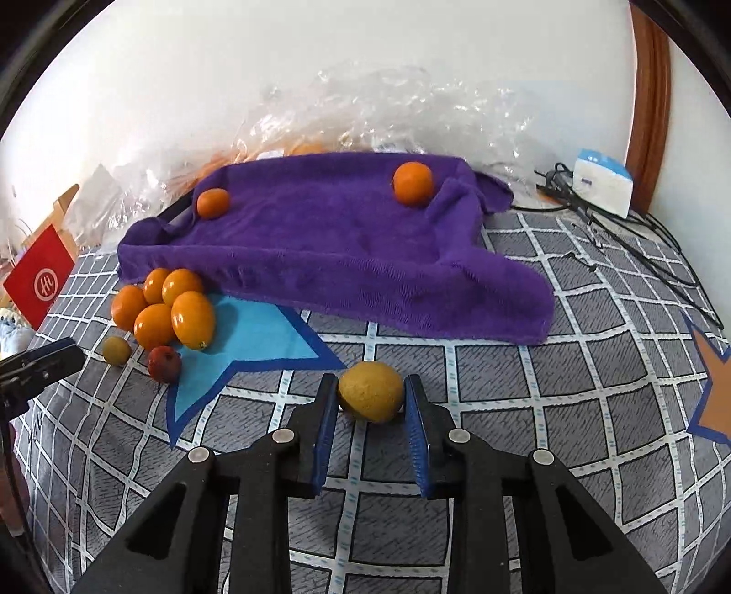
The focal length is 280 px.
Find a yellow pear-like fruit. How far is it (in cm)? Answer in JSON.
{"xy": [371, 388], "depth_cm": 10.5}
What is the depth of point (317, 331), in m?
0.160
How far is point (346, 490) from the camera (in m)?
0.098
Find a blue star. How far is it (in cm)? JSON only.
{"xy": [257, 337], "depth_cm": 16.0}
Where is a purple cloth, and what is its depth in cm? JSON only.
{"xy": [315, 231], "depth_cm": 22.6}
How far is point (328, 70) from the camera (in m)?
0.318
